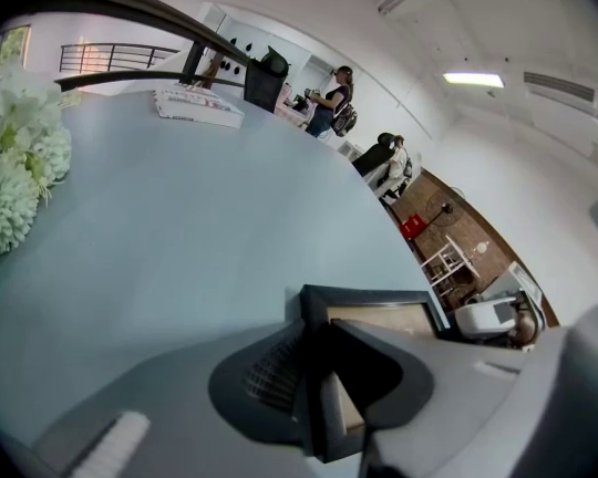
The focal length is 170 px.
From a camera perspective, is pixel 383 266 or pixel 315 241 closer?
pixel 315 241

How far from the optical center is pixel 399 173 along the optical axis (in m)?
2.647

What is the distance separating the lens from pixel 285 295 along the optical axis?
0.122 m

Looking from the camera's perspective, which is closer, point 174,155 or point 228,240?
point 228,240

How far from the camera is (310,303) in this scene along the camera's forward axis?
0.117 metres

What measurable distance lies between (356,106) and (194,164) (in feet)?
11.572

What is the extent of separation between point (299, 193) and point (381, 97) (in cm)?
362.0

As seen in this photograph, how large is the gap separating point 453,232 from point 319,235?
3.375m

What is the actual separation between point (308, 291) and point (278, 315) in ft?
0.097

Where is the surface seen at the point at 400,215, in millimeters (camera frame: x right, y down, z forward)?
(2346, -558, 3452)

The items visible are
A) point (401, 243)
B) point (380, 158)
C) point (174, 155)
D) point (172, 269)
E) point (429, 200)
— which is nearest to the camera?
point (172, 269)

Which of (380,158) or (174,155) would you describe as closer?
(174,155)

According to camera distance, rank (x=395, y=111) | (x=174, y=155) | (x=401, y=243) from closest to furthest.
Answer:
(x=174, y=155) < (x=401, y=243) < (x=395, y=111)

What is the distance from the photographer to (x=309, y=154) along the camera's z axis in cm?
46.0

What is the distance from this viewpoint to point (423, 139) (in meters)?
2.717

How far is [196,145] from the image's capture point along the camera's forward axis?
19.5 centimetres

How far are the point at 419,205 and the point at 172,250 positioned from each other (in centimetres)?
401.6

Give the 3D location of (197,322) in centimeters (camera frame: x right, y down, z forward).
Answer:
(-5.8, 4.7, 8.1)

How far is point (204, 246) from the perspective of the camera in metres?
0.115

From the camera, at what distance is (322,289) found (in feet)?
0.413

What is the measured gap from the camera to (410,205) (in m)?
3.245

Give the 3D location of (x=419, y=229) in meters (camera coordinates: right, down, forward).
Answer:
(2.364, -0.187, 2.819)
